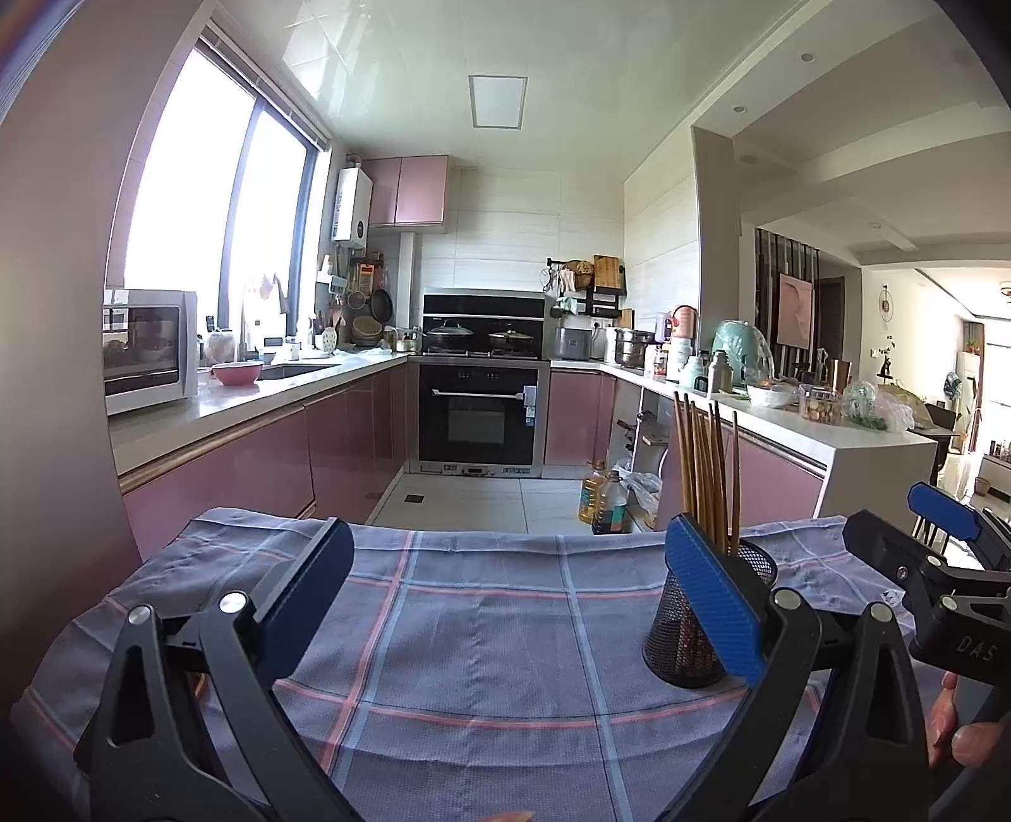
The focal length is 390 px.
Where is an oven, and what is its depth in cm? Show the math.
Pixel: (479, 412)
Edge pixels: (475, 475), (479, 358)
Apparent size = √((479 − 475)² + (475 − 358)²) = 117 px
Actual size ≈ 76.5 cm
Depth = focal length × actual size / apparent size = 390 × 76.5 / 117 = 255.0 cm
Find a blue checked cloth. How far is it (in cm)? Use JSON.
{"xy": [475, 674], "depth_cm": 23.8}
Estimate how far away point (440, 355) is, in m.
2.41
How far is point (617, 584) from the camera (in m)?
0.36
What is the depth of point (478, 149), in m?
2.32
